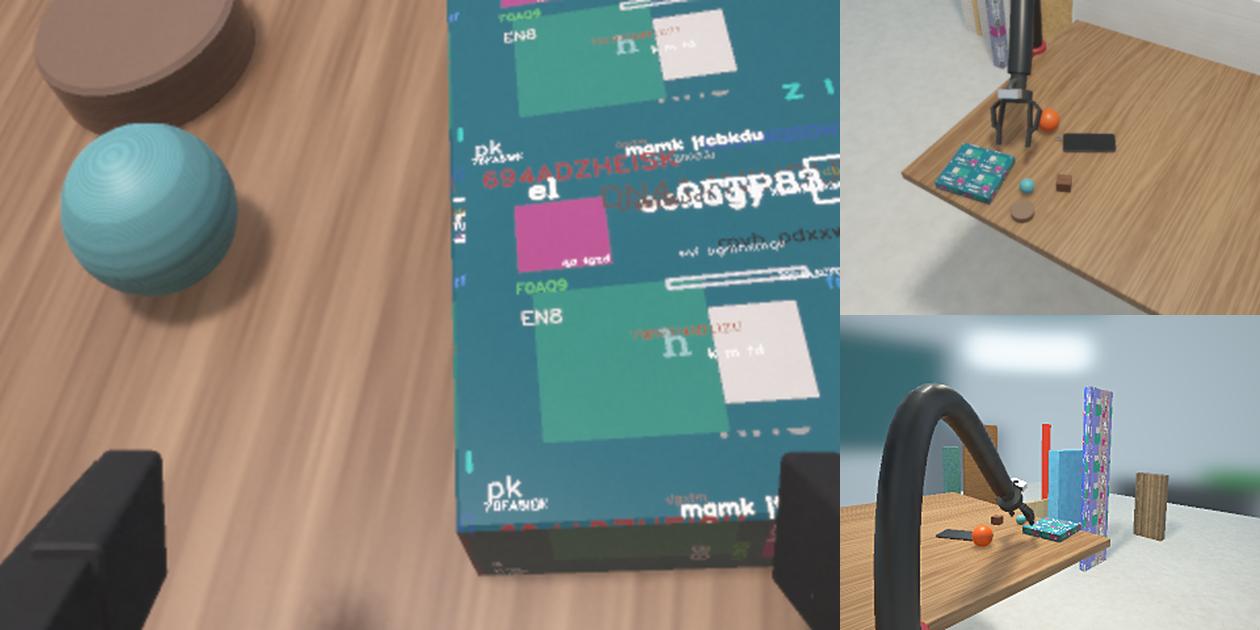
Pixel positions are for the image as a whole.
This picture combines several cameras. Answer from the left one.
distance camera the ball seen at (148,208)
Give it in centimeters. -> around 19.5cm
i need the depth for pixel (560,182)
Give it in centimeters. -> around 18.7cm
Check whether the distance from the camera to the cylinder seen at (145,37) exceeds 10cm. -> yes
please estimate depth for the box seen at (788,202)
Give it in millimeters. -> around 175mm
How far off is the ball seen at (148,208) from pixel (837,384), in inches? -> around 5.3in
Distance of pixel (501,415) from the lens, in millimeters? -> around 165mm
